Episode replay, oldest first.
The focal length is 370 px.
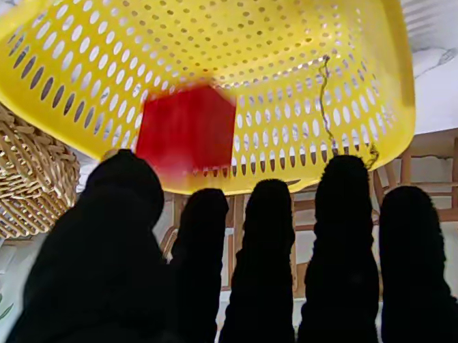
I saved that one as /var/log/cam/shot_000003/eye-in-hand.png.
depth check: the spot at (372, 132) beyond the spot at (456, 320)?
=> Yes
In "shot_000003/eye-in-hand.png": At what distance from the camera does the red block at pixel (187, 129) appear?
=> The depth is 0.211m.
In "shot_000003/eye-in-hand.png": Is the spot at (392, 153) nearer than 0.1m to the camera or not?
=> No
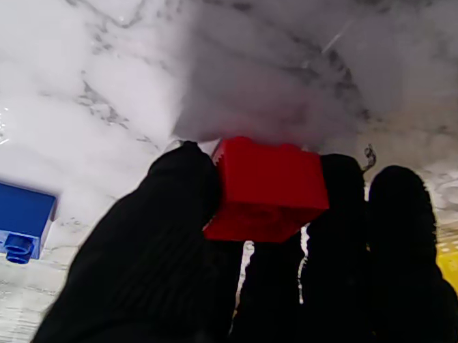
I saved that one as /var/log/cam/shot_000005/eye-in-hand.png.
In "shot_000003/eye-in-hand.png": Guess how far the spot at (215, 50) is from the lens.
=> About 0.221m from the camera.
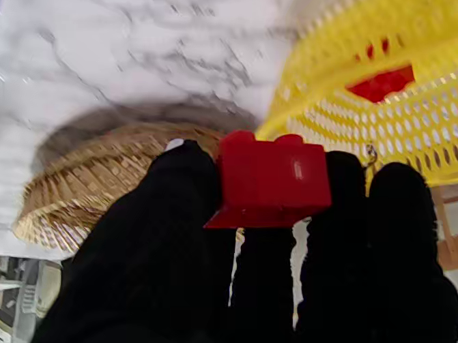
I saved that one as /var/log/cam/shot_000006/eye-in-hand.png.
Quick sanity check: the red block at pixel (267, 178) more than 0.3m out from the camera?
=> No
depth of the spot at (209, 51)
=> About 0.240m from the camera.
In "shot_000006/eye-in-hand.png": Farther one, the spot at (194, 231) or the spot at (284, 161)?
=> That would be the spot at (284, 161).
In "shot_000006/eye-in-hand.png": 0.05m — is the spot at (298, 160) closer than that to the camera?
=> No
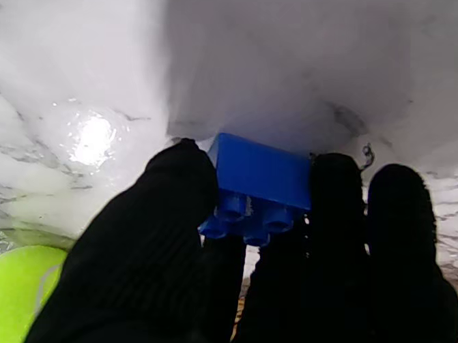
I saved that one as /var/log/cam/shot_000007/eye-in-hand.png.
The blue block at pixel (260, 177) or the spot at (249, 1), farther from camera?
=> Probably the blue block at pixel (260, 177).
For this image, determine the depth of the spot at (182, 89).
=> It's 0.102m away.
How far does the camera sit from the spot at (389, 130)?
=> 0.106m.
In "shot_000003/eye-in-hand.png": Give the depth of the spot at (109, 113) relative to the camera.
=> Around 0.213m.
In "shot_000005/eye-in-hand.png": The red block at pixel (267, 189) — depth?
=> I'd estimate 0.108m.
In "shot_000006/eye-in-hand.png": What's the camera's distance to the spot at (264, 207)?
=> 0.111m or so.
